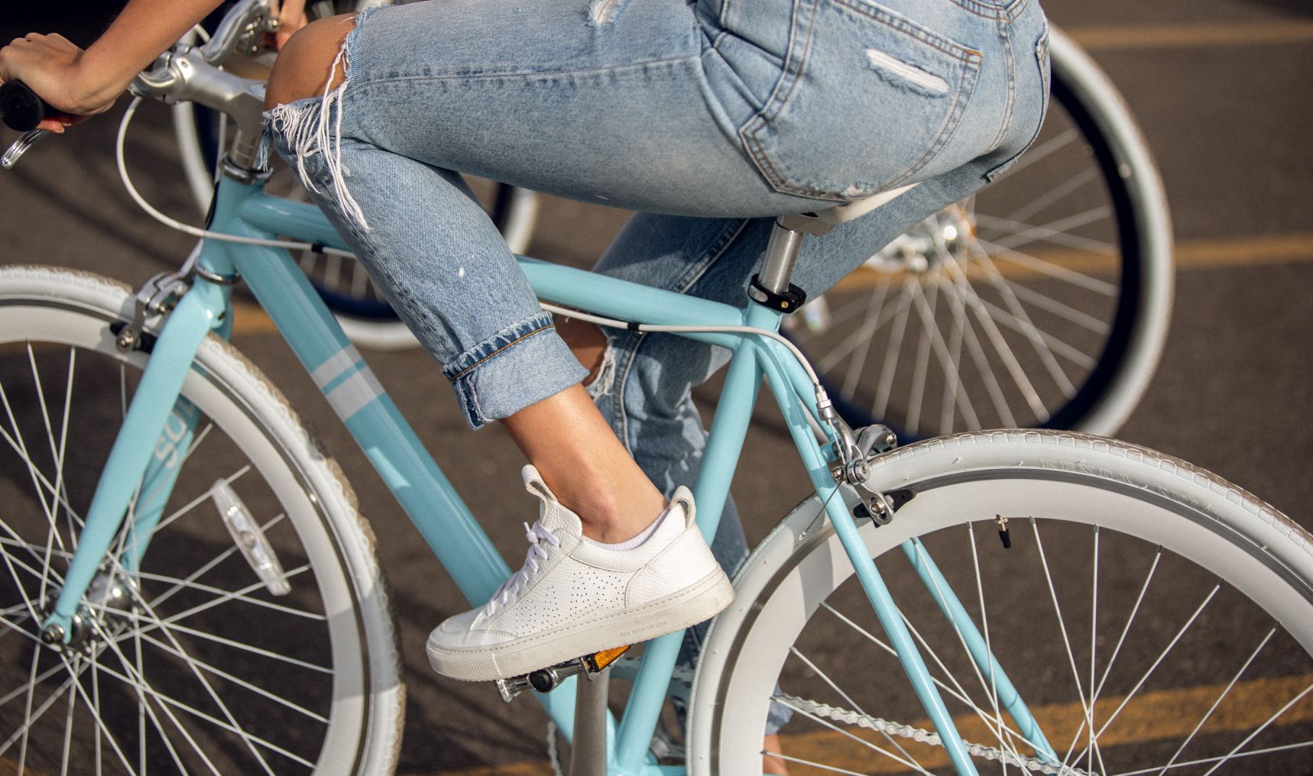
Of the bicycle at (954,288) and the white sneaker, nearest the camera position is the white sneaker.
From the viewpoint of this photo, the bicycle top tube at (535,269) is 1.6 metres away.
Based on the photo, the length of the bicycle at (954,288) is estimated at 1.5 metres.
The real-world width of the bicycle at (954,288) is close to 0.7 metres.
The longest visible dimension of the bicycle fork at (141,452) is 0.4 metres.
